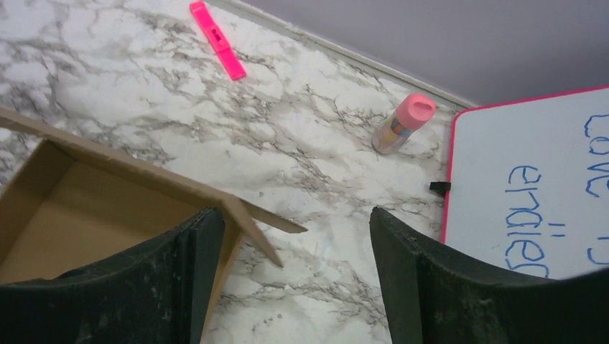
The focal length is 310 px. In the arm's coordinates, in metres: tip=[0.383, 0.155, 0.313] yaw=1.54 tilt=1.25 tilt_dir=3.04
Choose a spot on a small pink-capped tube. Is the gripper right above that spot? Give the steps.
Small pink-capped tube: pixel (415, 111)
Where the gripper would land: (263, 266)
Gap right in the picture ~ 0.179 m
Gap up in the picture ~ 0.182 m
Picture right, in the arm's axes = (cos(yaw), sin(yaw)) = (cos(1.54), sin(1.54)) = (0.031, 1.000)
Picture up, in the arm's axes = (-sin(yaw), cos(yaw)) = (-1.000, 0.031)
Move = gap right * picture right + gap up * picture up = 0.179 * (0.031, 1.000) + 0.182 * (-1.000, 0.031) = (-0.176, 0.185) m
Target = tip + move = (0.383, 0.155) + (-0.176, 0.185) = (0.207, 0.340) m
Length of the move = sqrt((-0.176)**2 + 0.185**2) = 0.255 m
Lined up (within 0.02 m)? 0.255 >= 0.02, so no
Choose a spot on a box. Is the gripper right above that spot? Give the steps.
Box: pixel (90, 201)
Where the gripper would land: (263, 266)
Gap right in the picture ~ -0.231 m
Gap up in the picture ~ 0.081 m
Picture right, in the arm's axes = (cos(yaw), sin(yaw)) = (cos(1.54), sin(1.54)) = (0.031, 1.000)
Picture up, in the arm's axes = (-sin(yaw), cos(yaw)) = (-1.000, 0.031)
Move = gap right * picture right + gap up * picture up = -0.231 * (0.031, 1.000) + 0.081 * (-1.000, 0.031) = (-0.088, -0.228) m
Target = tip + move = (0.383, 0.155) + (-0.088, -0.228) = (0.295, -0.073) m
Length of the move = sqrt((-0.088)**2 + (-0.228)**2) = 0.244 m
Lined up (within 0.02 m)? 0.244 >= 0.02, so no
